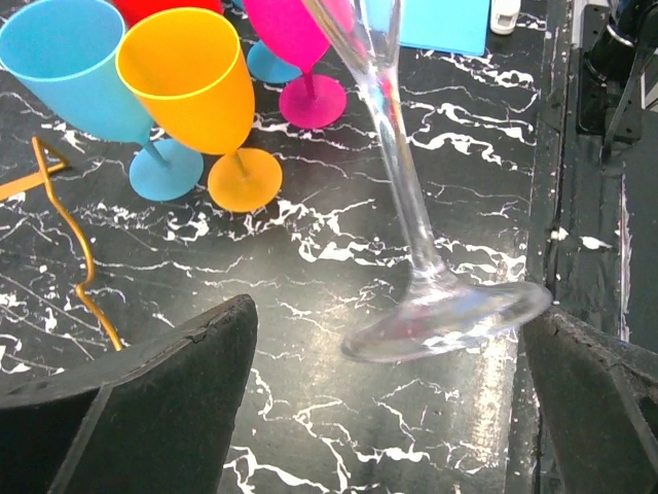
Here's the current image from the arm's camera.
- In a left-right flipped copy of this picture, which side would the blue goblet at column 60, row 36 be on relative to the yellow goblet at column 181, row 64, left or right?
a. left
b. right
- b
- Suppose a fan blew on the blue goblet at column 60, row 36 from the side that faces the centre of the picture. Which way would it get pushed, left or right?
a. left
b. right
- a
- If the camera panned right, would the yellow goblet at column 181, row 64's distance from the centre of the view grow?
a. no
b. yes
- b
